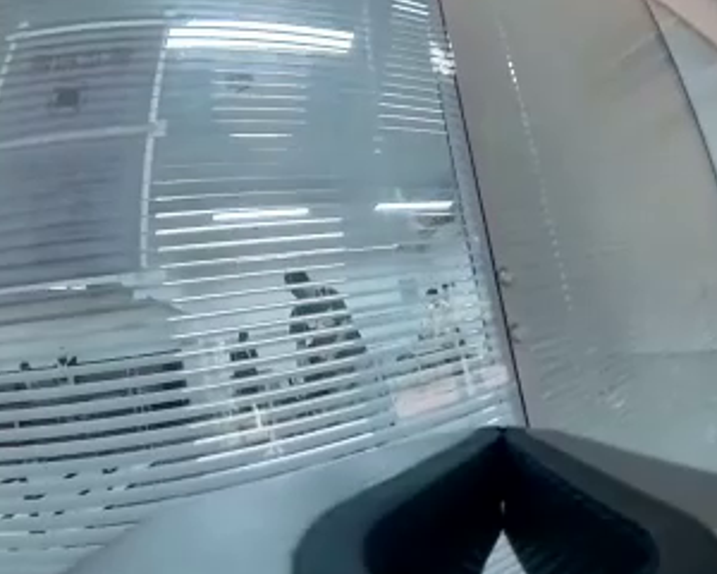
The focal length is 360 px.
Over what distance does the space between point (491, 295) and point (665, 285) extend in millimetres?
425

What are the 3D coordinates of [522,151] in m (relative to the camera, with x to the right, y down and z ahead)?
(0.248, -0.218, 0.506)

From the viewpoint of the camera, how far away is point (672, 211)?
0.574m

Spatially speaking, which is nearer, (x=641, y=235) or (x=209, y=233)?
(x=209, y=233)

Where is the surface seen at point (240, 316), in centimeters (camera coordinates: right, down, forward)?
(-12.5, 3.1, 40.2)

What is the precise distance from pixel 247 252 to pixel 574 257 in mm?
468

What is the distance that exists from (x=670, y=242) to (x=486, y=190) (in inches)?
18.59

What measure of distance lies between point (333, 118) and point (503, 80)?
30.6cm

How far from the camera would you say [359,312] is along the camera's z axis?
1.409ft

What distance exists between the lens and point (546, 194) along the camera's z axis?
505mm

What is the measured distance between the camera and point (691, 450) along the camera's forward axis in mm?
489

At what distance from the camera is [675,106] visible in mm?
646

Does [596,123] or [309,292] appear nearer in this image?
[309,292]

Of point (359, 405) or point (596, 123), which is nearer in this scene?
point (359, 405)

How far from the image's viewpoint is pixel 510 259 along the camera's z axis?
18.80 inches

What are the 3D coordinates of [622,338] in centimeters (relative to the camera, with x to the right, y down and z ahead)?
(43.9, 9.9, 50.1)

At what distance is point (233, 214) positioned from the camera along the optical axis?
16.27 inches

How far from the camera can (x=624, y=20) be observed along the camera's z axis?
650mm

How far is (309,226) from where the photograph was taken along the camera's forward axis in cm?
43.1

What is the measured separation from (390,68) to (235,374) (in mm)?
441

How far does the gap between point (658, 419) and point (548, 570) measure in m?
0.662
